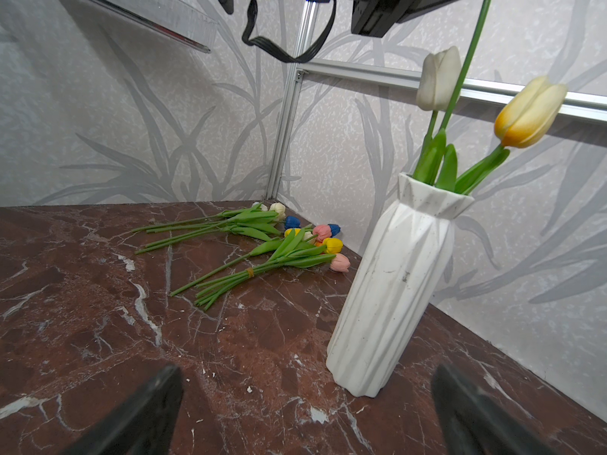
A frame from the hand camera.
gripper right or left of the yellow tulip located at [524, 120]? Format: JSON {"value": "left"}
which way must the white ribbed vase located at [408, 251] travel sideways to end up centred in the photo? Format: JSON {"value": "left"}
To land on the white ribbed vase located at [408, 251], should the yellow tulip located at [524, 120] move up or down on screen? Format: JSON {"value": "down"}
